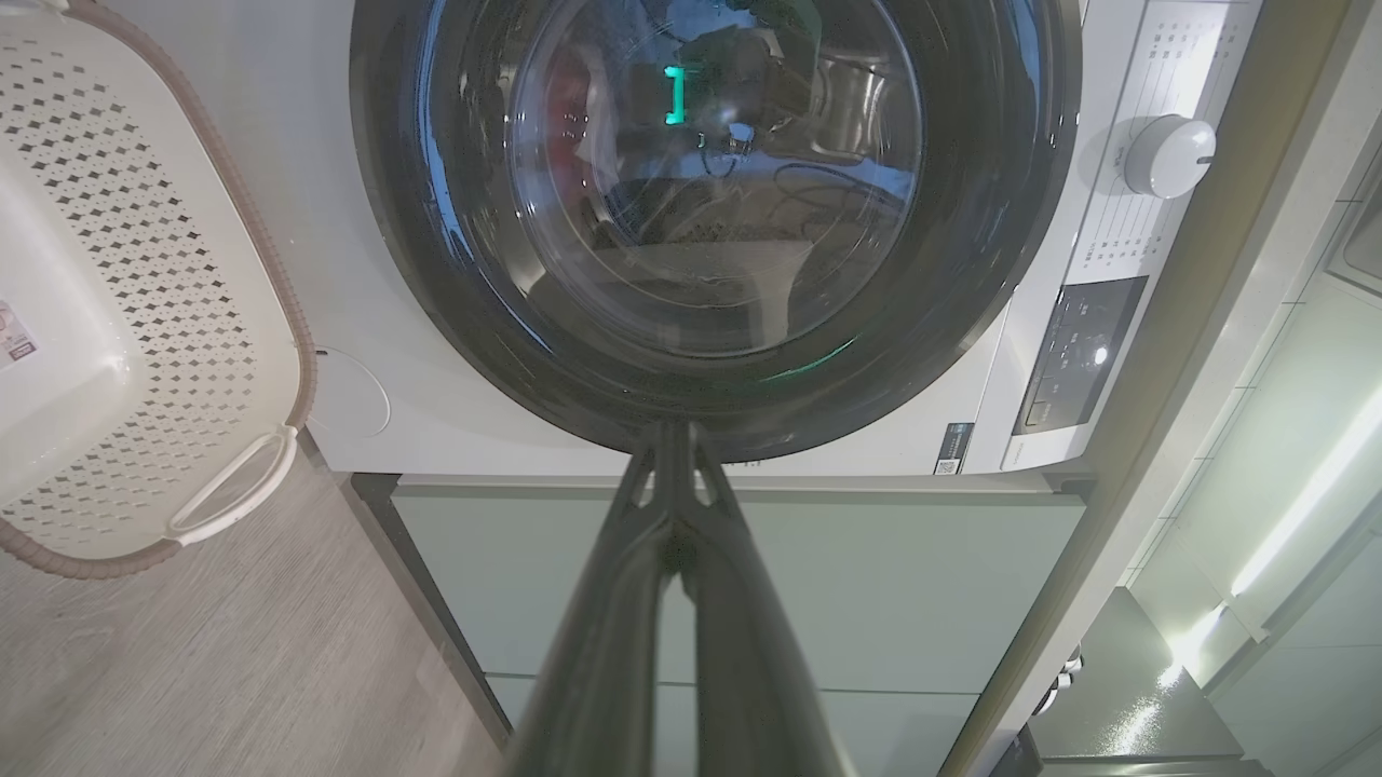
Query: Determine the distance from the washing machine at (x=789, y=219) to the white dial at (x=1173, y=147).
A) 769 mm
B) 454 mm
C) 268 mm
Result: C
Query: Determine the physical width of the white dial at (x=1173, y=147).
A) 56 mm
B) 100 mm
C) 314 mm
D) 177 mm
Result: A
